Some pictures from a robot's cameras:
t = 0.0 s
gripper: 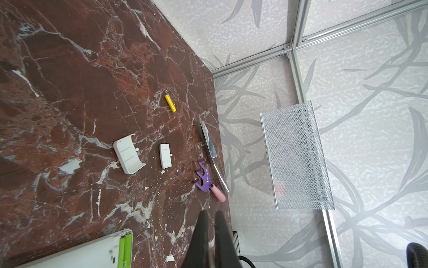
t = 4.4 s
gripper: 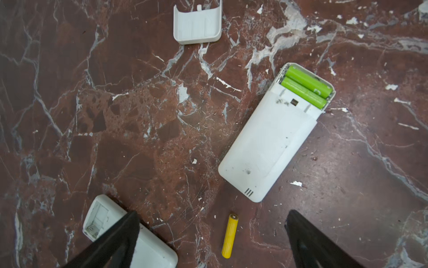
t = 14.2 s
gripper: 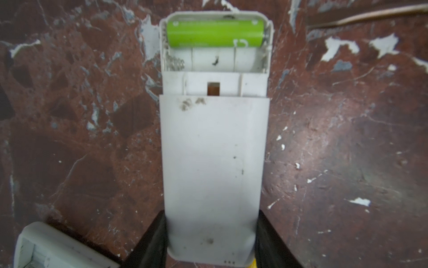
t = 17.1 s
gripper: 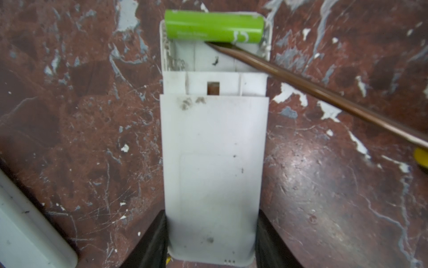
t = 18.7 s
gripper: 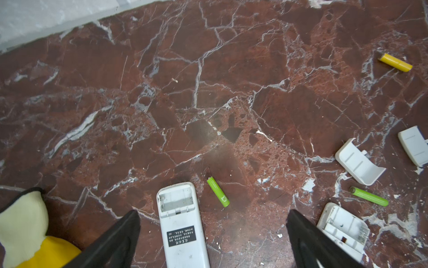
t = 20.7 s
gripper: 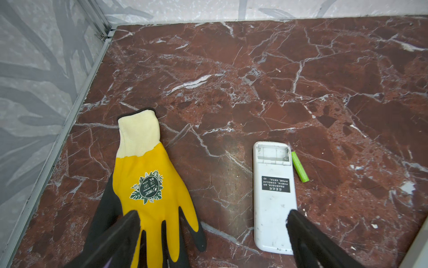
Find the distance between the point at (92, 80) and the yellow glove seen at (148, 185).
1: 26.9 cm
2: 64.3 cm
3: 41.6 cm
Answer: 1: 26.9 cm
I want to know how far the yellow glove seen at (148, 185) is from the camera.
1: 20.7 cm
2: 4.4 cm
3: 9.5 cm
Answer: 1: 20.7 cm
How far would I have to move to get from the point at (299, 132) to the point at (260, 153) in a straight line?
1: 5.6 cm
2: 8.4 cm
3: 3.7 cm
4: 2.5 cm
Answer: 2: 8.4 cm
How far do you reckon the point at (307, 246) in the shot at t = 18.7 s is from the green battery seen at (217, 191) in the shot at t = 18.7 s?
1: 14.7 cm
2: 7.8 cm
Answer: 1: 14.7 cm
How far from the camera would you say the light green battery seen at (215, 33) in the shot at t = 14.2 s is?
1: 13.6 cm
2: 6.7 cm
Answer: 2: 6.7 cm
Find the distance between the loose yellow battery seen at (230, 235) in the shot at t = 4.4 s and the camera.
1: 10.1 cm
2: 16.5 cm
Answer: 2: 16.5 cm
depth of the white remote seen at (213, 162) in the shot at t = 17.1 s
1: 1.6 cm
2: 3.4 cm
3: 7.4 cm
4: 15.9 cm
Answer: 3: 7.4 cm
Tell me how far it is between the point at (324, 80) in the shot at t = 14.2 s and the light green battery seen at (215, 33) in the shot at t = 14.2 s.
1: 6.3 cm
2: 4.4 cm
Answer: 1: 6.3 cm
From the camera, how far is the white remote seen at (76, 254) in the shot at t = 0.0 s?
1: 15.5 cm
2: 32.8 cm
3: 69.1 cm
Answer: 1: 15.5 cm
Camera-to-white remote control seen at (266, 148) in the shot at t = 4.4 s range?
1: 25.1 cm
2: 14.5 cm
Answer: 2: 14.5 cm
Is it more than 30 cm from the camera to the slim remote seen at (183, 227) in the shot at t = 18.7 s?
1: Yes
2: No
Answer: 2: No
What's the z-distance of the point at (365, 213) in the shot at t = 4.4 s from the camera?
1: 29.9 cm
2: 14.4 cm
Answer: 2: 14.4 cm
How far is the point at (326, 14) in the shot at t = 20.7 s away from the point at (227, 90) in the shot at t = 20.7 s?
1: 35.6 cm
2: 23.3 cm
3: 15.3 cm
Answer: 1: 35.6 cm
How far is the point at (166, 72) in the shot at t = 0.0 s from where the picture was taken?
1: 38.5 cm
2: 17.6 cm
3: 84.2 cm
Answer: 1: 38.5 cm
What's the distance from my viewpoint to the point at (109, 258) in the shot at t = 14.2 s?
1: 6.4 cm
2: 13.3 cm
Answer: 2: 13.3 cm
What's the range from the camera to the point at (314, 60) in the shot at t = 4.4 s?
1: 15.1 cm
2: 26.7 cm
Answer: 1: 15.1 cm
